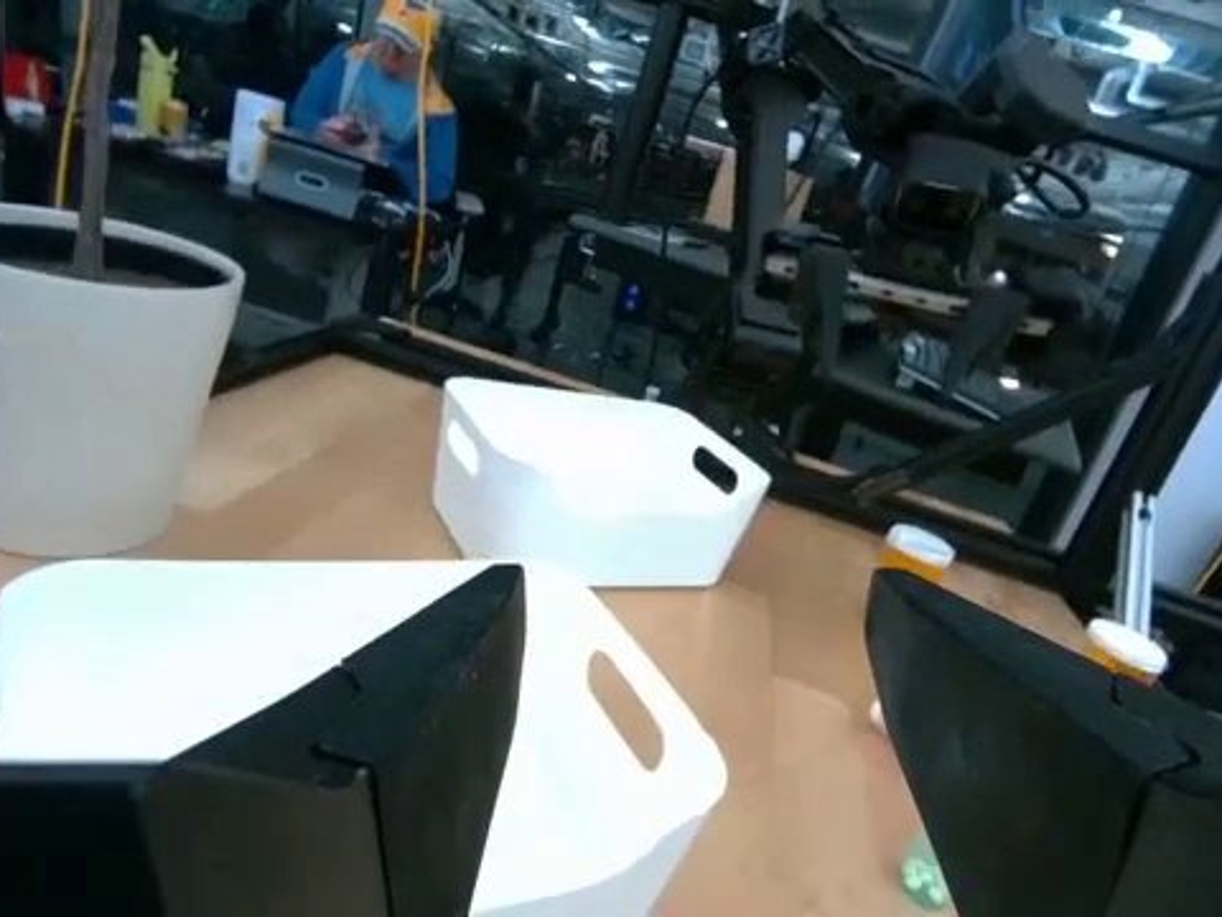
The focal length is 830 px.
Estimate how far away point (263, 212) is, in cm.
209.9
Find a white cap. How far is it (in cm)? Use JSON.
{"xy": [1129, 645], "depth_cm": 50.2}
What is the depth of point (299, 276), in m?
2.160
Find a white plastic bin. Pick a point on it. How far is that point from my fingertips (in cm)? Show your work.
Where the fingertips would meet: pixel (700, 611), depth ≈ 11.0 cm
White plastic bin: pixel (635, 520), depth ≈ 48.0 cm
Forward = object depth - fingertip depth = 48.0 - 11.0 = 37.0 cm
Right of the fingertips ≈ -0.4 cm
Down from the fingertips ≈ 1.2 cm
Total distance = √(forward² + right² + down²) = √(37.0² + (-0.4)² + 1.2²) = 37.0 cm
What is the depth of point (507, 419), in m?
0.559
